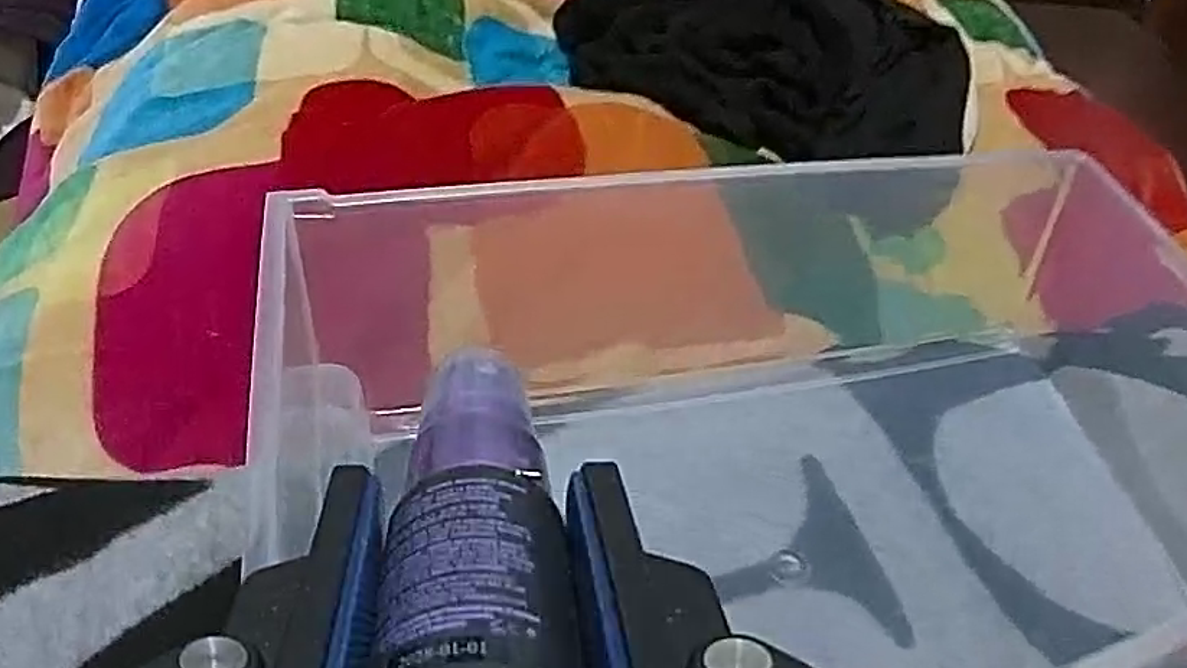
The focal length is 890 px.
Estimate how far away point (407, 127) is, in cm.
45.8
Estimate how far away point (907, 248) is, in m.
0.25
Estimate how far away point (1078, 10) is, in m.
1.91
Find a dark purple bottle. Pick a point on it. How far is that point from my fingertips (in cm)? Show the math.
Where the fingertips would meet: pixel (479, 501), depth ≈ 13.1 cm
Dark purple bottle: pixel (476, 623), depth ≈ 9.0 cm
Forward = object depth - fingertip depth = 9.0 - 13.1 = -4.1 cm
Right of the fingertips ≈ 0.0 cm
Down from the fingertips ≈ 0.3 cm
Distance = √(forward² + right² + down²) = √((-4.1)² + 0.0² + 0.3²) = 4.1 cm
